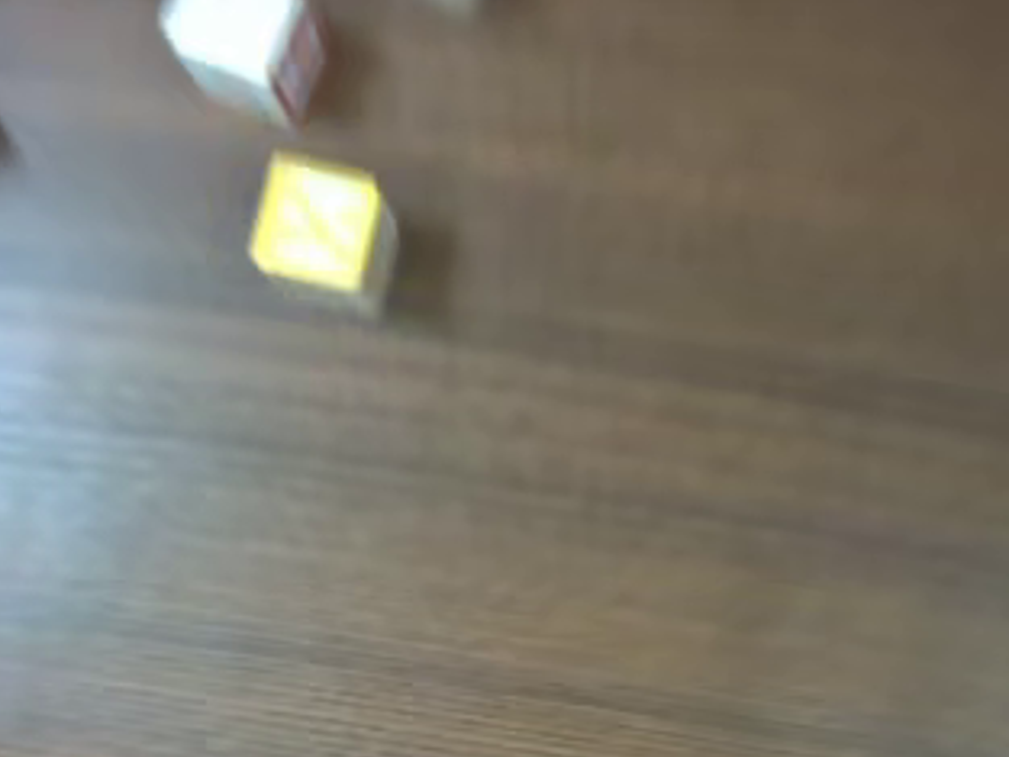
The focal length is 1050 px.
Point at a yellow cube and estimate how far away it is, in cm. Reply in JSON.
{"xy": [320, 249], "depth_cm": 29.1}
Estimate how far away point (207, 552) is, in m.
0.316
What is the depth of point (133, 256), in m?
0.320
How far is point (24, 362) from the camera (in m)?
0.318
